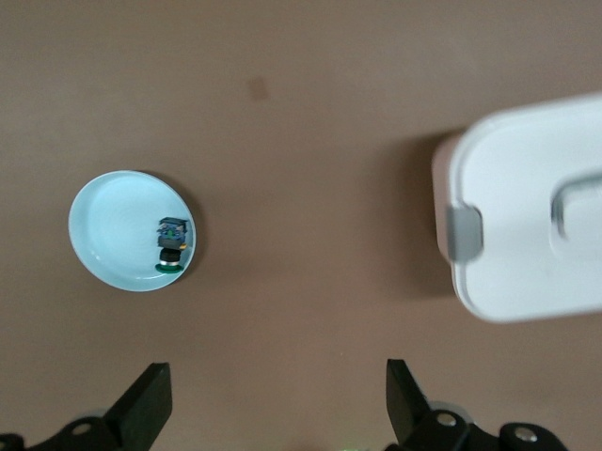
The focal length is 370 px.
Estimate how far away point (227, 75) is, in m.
0.49
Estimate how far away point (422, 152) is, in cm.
52.2
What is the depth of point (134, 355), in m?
0.61
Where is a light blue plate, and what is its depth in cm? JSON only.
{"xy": [118, 210], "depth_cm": 54.1}
